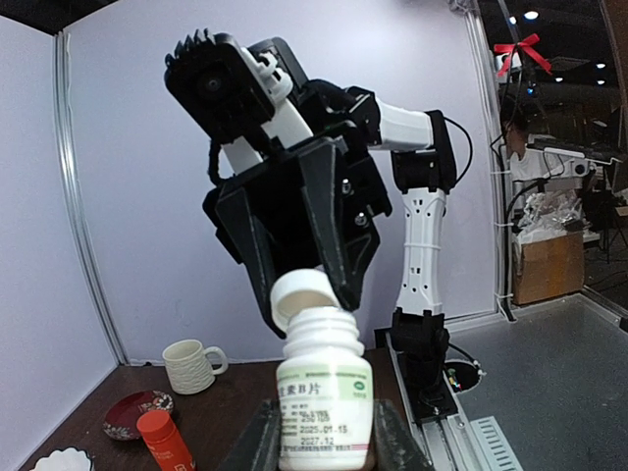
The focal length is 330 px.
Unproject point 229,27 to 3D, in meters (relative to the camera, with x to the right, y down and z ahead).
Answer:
(-0.210, -0.486, 0.610)

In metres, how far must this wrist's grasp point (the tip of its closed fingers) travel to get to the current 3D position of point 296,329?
0.030

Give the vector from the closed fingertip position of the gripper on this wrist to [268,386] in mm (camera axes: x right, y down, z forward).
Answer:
(-109, 223, 512)

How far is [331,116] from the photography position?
0.269m

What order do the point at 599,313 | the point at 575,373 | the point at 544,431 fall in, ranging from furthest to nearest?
the point at 599,313, the point at 575,373, the point at 544,431

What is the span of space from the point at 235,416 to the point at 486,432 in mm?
415

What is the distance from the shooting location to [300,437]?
2.90 inches

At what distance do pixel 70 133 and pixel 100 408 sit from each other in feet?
2.271

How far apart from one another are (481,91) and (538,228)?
337mm

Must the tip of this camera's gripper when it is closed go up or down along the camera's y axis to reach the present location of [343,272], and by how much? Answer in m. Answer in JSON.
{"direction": "up", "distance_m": 0.043}

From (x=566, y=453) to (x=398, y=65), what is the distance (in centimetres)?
74.2

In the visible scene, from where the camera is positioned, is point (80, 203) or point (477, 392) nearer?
point (477, 392)

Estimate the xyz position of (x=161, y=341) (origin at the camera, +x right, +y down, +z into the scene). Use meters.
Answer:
(-0.431, 0.257, 0.786)

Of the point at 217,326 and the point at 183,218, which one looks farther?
the point at 217,326

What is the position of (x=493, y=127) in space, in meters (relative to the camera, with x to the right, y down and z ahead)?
(0.362, -0.252, 0.610)

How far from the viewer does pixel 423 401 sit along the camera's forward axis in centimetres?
47.1

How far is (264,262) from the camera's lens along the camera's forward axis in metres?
0.136

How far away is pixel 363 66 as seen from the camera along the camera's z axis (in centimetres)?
61.7

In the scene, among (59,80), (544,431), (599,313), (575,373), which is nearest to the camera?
(544,431)

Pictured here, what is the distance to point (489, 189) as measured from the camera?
0.658 metres

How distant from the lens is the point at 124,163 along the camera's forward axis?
2.259ft

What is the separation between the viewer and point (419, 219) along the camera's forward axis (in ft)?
1.564

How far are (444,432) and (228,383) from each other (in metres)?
0.438

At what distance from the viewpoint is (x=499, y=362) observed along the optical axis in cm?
52.8

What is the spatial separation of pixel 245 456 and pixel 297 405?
2.1cm

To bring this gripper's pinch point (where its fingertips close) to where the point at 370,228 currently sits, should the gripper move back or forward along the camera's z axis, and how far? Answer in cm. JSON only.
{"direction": "forward", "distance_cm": 8.9}

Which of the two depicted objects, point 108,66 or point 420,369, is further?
point 108,66
